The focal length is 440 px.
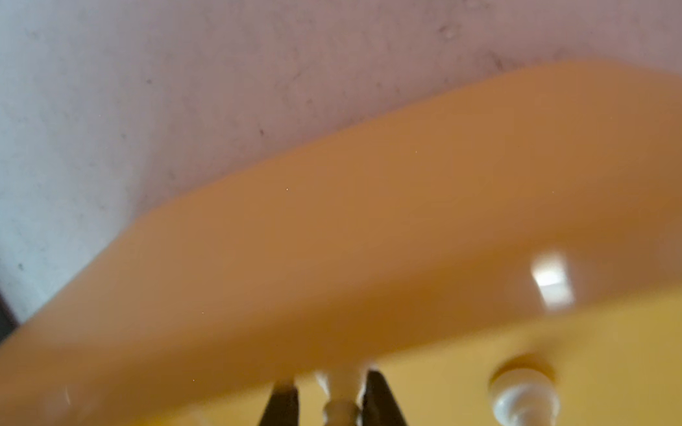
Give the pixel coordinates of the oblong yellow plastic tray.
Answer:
[398,233]

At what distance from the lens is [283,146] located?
0.301 ft

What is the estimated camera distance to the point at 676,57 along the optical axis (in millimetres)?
81

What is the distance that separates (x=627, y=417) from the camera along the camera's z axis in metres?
0.121

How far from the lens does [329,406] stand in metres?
0.096

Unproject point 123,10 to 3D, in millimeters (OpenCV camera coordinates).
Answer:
(-43, -37, 79)

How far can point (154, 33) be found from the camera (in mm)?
81

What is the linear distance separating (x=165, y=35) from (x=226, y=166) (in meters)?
0.028

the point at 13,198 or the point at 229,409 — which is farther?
the point at 229,409

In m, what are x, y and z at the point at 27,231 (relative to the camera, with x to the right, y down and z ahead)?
(-0.076, 0.004, 0.105)

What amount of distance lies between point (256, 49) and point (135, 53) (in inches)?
0.98

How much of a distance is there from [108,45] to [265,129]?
3.5 centimetres

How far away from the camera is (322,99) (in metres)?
0.087

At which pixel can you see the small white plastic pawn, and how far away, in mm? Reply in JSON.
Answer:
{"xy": [340, 425], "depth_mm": 93}

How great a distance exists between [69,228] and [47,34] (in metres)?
0.043

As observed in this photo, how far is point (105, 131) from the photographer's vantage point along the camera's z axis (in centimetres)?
9.2

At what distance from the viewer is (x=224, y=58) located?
8.3 centimetres

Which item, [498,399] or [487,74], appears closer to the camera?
[487,74]
